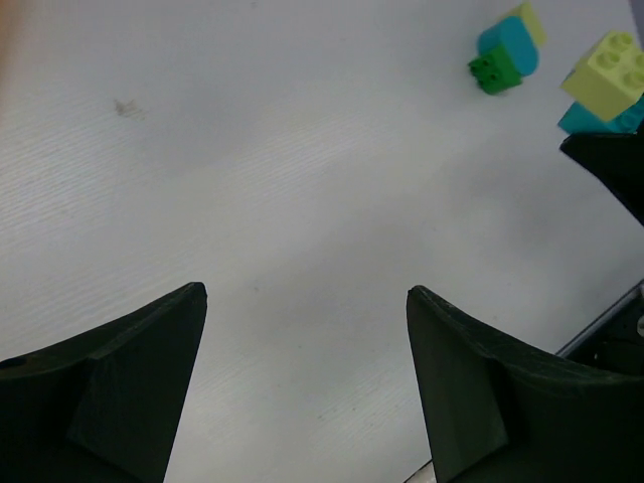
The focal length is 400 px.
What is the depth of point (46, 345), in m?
0.29
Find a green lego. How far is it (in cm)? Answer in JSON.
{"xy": [495, 72], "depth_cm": 39.2}
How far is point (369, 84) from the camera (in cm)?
37.3
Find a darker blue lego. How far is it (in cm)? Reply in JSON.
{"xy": [578, 121], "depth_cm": 21.2}
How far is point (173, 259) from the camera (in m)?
0.32
